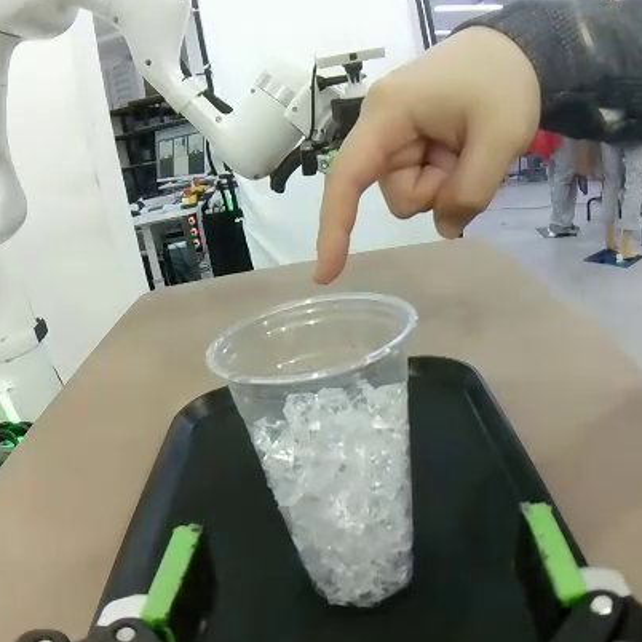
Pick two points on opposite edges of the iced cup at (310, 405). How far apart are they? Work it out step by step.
Real size ≈ 13.7 cm
Edges: (309, 573), (312, 298)
Size in the image = √((312 − 309)² + (573 − 298)²) = 275 px
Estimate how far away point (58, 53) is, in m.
1.423
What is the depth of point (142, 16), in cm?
60.4
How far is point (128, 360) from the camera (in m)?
0.659
